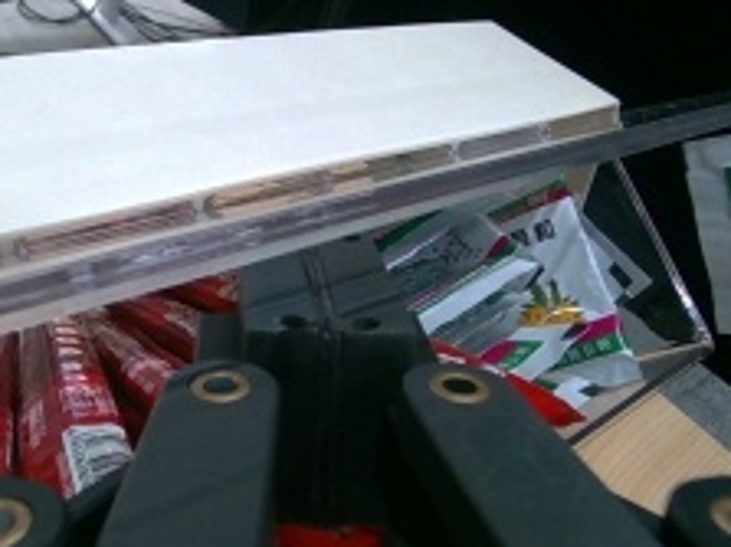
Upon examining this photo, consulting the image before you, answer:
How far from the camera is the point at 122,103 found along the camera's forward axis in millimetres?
172

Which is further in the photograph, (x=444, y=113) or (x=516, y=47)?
(x=516, y=47)

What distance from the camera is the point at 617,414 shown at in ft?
0.751

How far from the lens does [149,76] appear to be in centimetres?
18.5

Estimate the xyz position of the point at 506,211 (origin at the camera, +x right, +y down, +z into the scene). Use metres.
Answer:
(0.047, -0.021, 0.254)

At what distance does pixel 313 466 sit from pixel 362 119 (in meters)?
0.133

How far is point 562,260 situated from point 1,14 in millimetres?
2112

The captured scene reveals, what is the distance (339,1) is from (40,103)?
63.43 inches

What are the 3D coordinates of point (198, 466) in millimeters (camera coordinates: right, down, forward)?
(-15, 18, 64)

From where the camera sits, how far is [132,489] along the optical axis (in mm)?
60

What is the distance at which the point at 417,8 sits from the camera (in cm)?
154.8

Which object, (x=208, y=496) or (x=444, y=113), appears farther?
(x=444, y=113)

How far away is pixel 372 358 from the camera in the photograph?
0.092 meters

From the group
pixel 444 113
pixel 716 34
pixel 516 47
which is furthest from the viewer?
pixel 716 34

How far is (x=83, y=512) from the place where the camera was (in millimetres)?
63

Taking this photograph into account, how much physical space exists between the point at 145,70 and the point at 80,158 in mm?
47

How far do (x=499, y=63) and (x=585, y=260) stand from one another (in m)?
0.077

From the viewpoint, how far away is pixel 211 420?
0.235 ft

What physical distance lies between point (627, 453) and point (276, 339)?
481 mm

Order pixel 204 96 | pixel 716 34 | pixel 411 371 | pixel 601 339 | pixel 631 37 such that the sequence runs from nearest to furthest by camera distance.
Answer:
pixel 411 371 → pixel 204 96 → pixel 601 339 → pixel 716 34 → pixel 631 37

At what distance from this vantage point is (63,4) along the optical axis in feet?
6.734

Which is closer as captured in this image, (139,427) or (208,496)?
(208,496)

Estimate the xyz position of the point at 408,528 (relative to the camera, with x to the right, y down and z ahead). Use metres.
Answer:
(0.004, 0.028, 0.080)
